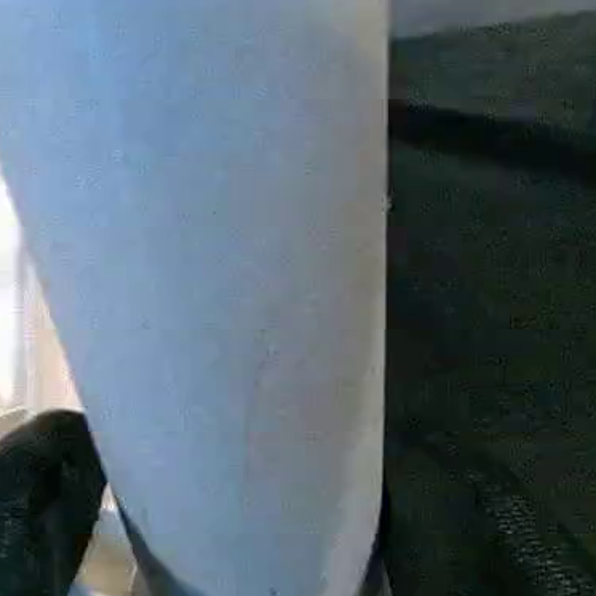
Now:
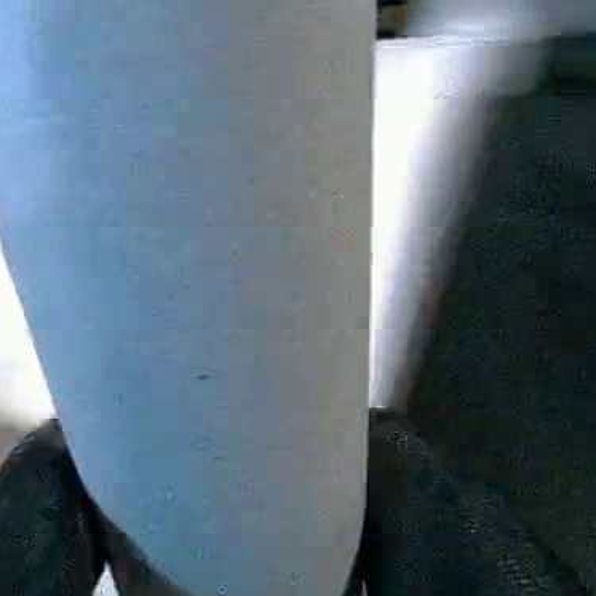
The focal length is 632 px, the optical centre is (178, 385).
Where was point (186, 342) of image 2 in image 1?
moved
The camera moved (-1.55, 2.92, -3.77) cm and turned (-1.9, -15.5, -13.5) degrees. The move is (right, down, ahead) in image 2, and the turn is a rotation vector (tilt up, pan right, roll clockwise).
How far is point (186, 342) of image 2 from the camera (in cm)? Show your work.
Same point in image 1: it moved, so can't triangulate
Depth: about 6.2 cm
